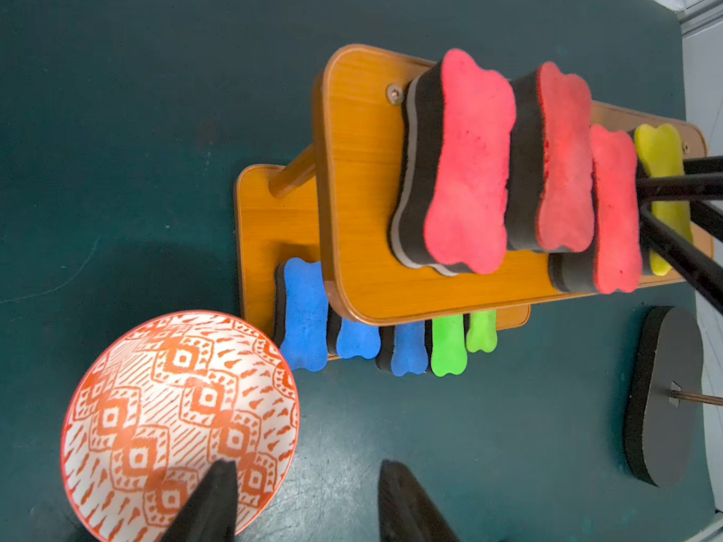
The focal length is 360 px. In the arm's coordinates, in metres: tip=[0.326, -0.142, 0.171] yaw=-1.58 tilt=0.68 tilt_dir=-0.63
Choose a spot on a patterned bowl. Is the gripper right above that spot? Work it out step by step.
Patterned bowl: pixel (184, 398)
Going straight down, the gripper lands at: (212, 382)
Error right in the image ≈ -0.016 m
Error up in the image ≈ -0.009 m
Image right, in the arm's axes = (cos(yaw), sin(yaw)) = (cos(-1.58), sin(-1.58)) = (-0.009, -1.000)
Image up, in the arm's axes = (-sin(yaw), cos(yaw)) = (1.000, -0.009)
Move = error right · image right + error up · image up = -0.016 · (-0.009, -1.000) + (-0.009) · (1.000, -0.009) = (-0.009, 0.016) m
Target = tip + move = (0.326, -0.142) + (-0.009, 0.016) = (0.317, -0.126) m
Length of the move = √((-0.009)² + 0.016²) = 0.018 m
Lined up (within 0.02 m)? 0.018 < 0.02, so yes
